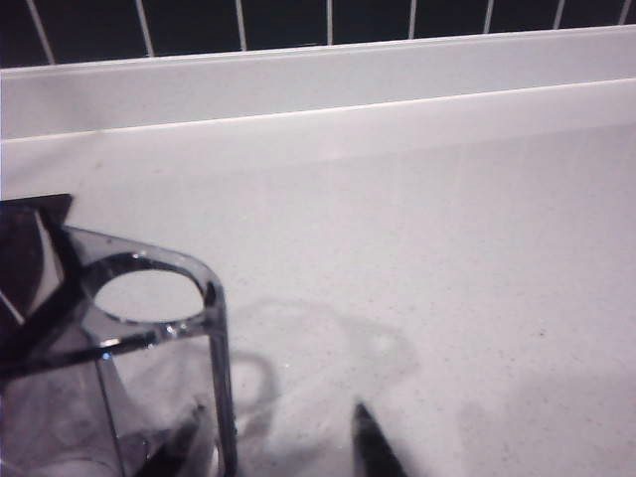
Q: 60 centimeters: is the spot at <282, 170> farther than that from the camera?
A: No
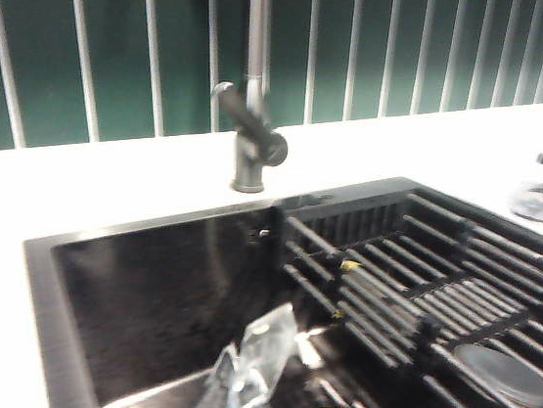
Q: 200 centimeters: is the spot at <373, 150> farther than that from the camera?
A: No
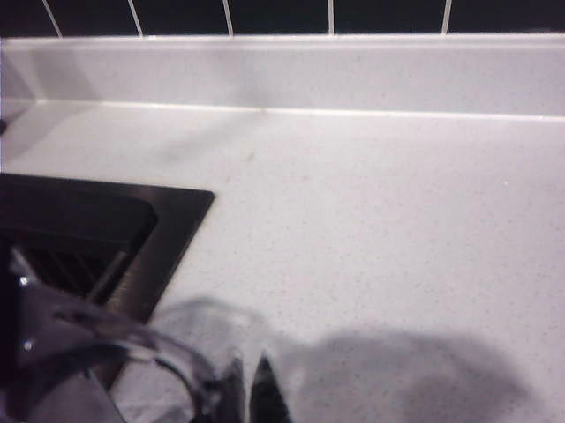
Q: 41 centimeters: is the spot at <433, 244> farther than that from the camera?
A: No
